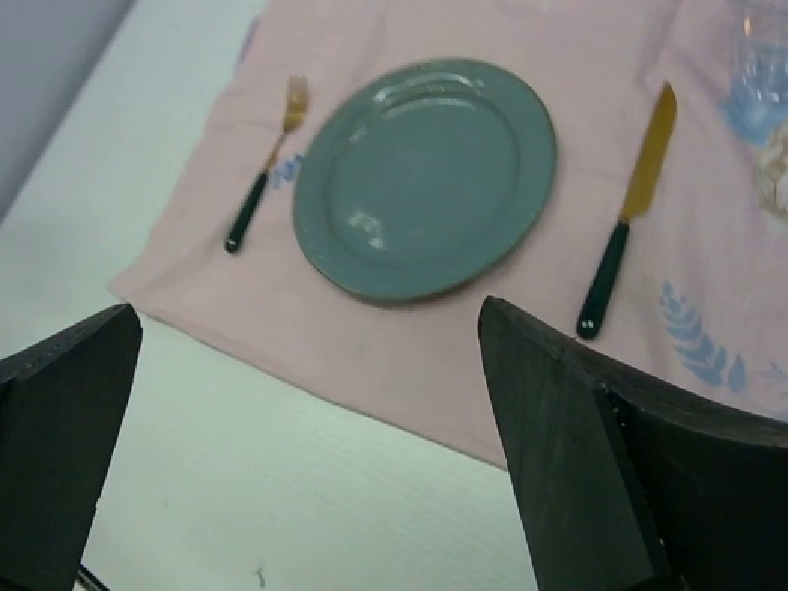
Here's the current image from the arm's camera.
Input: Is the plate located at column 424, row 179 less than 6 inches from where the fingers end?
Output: no
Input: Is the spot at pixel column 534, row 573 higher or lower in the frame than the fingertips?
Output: lower
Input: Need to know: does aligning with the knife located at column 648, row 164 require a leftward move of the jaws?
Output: no
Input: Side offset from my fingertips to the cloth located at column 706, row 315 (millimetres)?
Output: right 227
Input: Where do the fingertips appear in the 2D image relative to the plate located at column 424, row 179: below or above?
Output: below
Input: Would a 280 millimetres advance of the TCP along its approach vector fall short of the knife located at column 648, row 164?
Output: no
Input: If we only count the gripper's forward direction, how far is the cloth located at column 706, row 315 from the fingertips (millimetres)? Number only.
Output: 105
